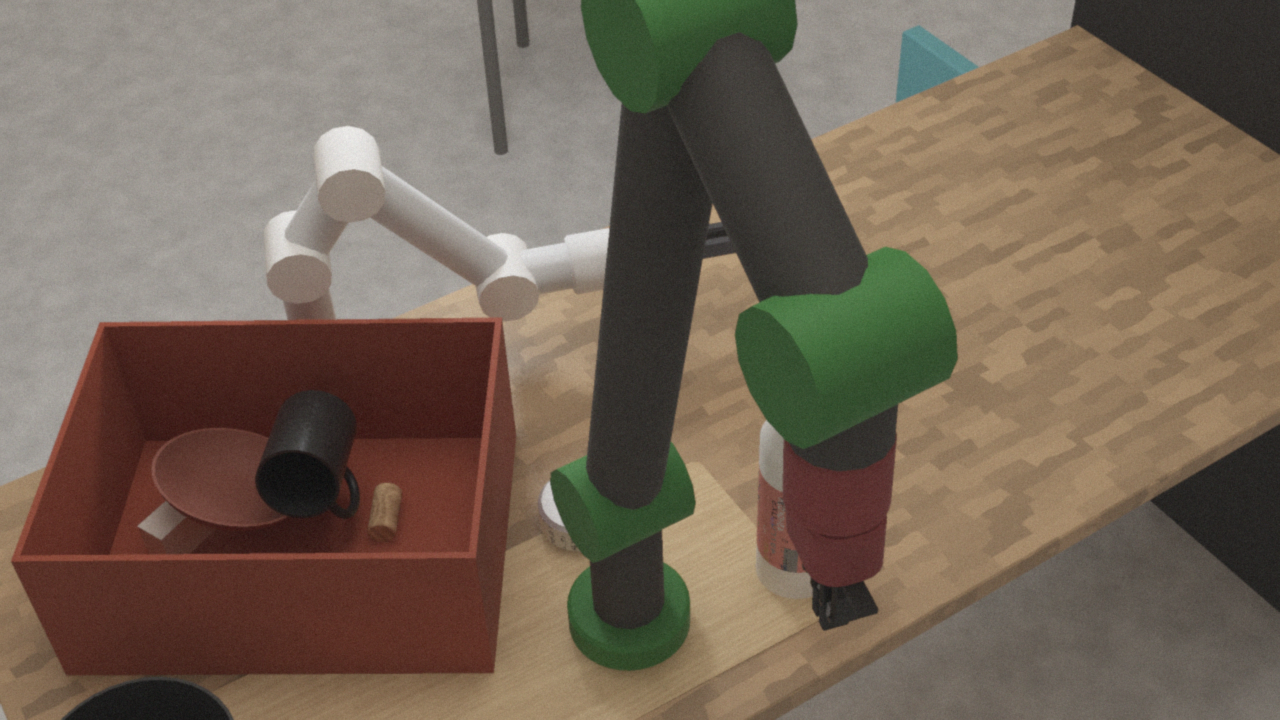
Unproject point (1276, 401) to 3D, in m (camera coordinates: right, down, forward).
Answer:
(0.674, 0.044, 1.702)

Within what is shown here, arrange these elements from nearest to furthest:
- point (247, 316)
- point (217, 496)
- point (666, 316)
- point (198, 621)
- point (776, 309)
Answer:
1. point (776, 309)
2. point (666, 316)
3. point (198, 621)
4. point (217, 496)
5. point (247, 316)

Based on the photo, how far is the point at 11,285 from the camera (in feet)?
9.708

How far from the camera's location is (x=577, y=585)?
4.955 feet

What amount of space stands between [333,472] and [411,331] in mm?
168

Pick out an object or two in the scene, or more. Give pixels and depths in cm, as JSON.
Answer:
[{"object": "bowl", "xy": [214, 478], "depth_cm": 159.1}]

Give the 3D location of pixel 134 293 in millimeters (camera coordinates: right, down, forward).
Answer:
(-923, -121, 2933)

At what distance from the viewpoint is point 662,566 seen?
145.2 cm

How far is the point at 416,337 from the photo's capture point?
5.222 feet

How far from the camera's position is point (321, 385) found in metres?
1.641

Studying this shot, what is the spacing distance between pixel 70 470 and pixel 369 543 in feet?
0.954

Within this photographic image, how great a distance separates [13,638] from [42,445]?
1.210 m

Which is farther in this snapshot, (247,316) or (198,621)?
(247,316)

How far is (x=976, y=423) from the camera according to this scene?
169.2 cm

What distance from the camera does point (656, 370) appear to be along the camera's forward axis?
1.183 m

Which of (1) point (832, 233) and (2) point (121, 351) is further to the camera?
(2) point (121, 351)

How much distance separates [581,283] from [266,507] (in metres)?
0.395

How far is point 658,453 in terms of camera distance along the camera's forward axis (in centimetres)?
128.9
